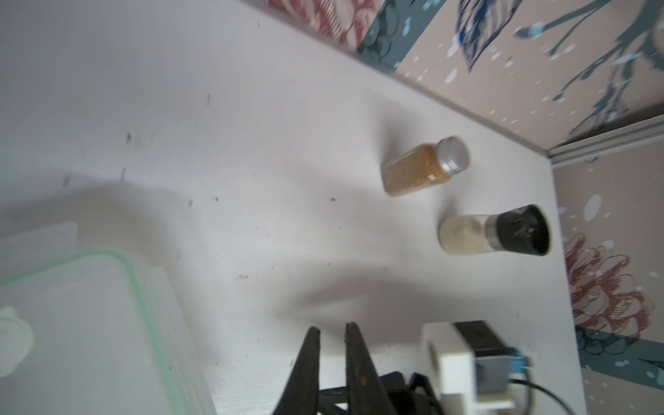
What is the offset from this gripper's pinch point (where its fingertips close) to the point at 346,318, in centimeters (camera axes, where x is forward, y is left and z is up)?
(20.6, -2.1, -8.9)

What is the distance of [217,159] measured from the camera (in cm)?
26.9

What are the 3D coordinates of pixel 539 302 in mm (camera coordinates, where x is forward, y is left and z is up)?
(495, -445, -198)

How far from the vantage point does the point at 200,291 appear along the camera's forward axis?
0.24 metres

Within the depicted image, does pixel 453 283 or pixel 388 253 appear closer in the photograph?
pixel 388 253

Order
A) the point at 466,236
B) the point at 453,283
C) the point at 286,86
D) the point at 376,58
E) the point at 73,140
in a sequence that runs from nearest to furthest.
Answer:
1. the point at 73,140
2. the point at 286,86
3. the point at 466,236
4. the point at 453,283
5. the point at 376,58

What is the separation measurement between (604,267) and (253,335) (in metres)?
0.81

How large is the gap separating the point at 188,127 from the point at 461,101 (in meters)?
0.55

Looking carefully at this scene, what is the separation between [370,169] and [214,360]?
0.972 feet

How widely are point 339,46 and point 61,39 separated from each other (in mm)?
352

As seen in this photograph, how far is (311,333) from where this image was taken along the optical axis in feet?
0.29

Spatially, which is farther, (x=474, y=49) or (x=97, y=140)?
(x=474, y=49)

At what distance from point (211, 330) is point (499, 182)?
58.5cm

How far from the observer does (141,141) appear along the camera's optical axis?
0.791ft

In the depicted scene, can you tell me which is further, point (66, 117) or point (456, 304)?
point (456, 304)

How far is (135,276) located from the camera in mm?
219

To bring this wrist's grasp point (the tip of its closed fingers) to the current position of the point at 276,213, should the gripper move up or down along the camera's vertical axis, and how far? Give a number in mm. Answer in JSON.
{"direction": "up", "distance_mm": 38}

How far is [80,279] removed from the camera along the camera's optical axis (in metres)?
0.20

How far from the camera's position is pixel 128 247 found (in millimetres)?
221

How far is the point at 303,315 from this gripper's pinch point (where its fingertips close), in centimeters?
20.1

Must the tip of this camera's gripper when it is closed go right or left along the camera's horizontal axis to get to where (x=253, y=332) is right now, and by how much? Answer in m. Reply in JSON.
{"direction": "left", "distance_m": 0.084}

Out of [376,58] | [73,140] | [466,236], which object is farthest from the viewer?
[376,58]

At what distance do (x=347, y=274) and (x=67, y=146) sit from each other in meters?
0.32

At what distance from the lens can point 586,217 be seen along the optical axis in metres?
0.61

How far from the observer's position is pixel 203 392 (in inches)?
8.87

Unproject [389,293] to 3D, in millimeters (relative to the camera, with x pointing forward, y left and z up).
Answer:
(337, -86, -123)

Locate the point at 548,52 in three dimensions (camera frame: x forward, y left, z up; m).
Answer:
(0.429, -0.403, 0.260)
